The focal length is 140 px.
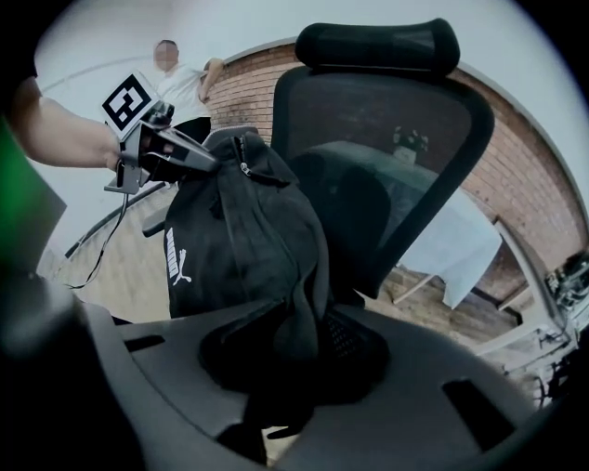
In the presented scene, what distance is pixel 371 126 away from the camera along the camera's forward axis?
21.4cm

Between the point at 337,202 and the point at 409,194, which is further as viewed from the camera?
the point at 337,202

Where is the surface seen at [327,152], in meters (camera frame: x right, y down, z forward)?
(0.075, -0.189, 0.288)

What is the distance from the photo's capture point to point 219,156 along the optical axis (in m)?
0.19

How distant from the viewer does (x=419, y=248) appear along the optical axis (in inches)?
15.58

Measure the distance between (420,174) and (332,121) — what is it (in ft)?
0.70

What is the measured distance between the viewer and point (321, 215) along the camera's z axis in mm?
356

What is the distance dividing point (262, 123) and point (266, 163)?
115.8 centimetres

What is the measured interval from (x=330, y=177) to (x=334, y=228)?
125 millimetres

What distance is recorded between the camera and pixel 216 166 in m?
0.18

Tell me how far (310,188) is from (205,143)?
0.53 metres

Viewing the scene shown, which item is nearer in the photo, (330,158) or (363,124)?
(363,124)

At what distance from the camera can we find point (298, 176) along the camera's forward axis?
1.173 feet

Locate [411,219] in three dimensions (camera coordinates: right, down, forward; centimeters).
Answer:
(22.0, -2.9, 21.9)

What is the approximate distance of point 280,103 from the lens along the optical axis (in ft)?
1.01

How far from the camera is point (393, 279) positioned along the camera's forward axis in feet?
3.05

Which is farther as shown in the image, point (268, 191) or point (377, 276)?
point (377, 276)
